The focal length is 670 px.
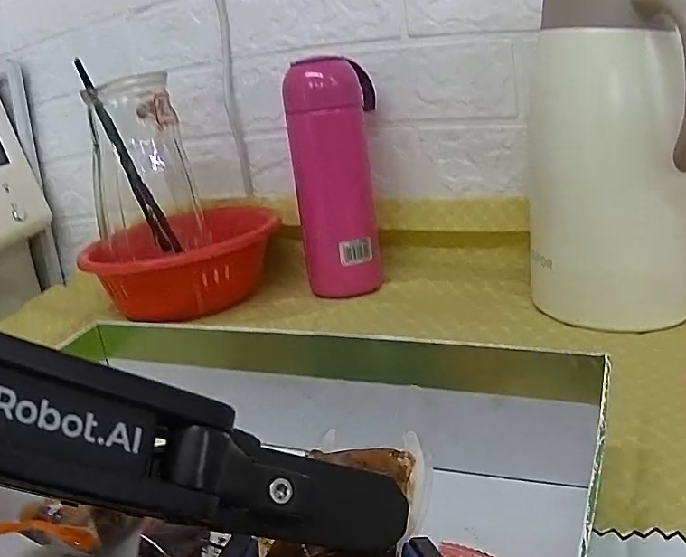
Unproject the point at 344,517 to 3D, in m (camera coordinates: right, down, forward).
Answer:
(0.000, 0.040, 0.109)

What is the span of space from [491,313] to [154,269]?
25.8cm

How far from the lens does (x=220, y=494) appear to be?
9.2cm

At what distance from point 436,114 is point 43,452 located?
0.54 metres

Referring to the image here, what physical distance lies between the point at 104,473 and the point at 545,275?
43.2cm

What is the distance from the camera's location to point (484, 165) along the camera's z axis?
1.881 ft

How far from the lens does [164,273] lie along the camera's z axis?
0.52 metres

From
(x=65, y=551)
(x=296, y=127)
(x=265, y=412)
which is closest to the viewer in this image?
(x=65, y=551)

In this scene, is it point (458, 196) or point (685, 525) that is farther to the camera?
point (458, 196)

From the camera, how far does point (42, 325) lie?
0.59 metres

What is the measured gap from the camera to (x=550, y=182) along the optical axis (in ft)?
1.50

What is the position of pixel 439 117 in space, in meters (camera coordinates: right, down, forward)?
(0.083, -0.142, 0.574)

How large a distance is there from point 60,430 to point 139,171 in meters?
0.51

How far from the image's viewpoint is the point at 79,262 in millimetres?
559

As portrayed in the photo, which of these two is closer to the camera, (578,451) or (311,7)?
(578,451)

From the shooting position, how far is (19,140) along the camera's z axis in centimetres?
74.4

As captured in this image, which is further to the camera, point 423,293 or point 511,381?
point 423,293

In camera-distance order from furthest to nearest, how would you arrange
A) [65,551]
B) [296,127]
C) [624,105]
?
[296,127], [624,105], [65,551]

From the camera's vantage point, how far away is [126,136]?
549 mm

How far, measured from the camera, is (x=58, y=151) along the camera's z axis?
75.6 cm

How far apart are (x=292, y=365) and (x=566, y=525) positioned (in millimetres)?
148

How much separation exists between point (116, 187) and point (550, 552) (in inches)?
18.45

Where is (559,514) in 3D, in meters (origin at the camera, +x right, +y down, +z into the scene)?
(0.094, 0.099, 0.269)
